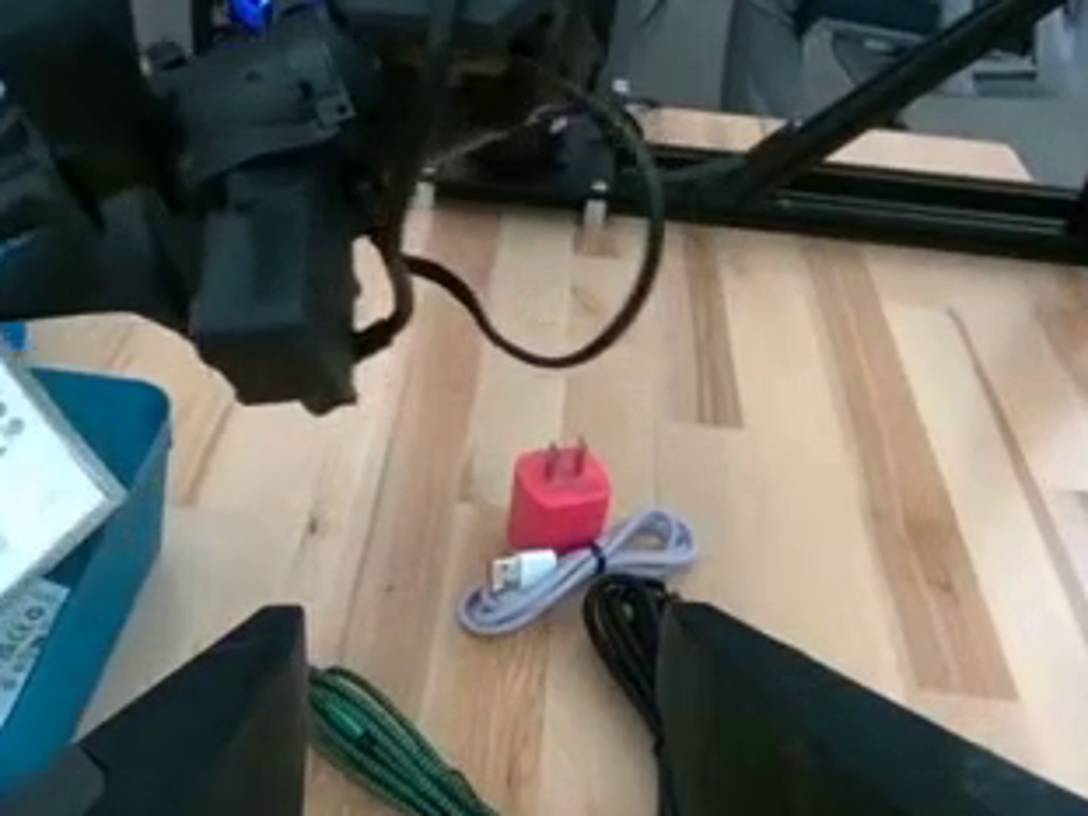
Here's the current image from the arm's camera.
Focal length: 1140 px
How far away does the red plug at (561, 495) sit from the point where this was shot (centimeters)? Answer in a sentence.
As far as I can tell, the red plug at (561, 495) is 44.8 cm from the camera.
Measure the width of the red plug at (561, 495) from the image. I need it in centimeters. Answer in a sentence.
The physical width of the red plug at (561, 495) comes out to 3.9 cm.
